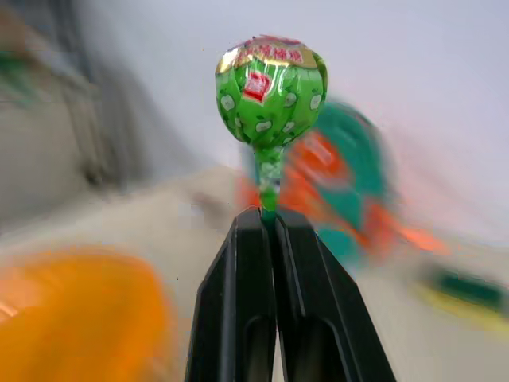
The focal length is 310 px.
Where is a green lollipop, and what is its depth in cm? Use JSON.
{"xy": [271, 79], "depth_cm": 8.5}
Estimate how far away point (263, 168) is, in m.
0.093
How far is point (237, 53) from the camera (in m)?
0.091
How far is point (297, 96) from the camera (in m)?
0.087
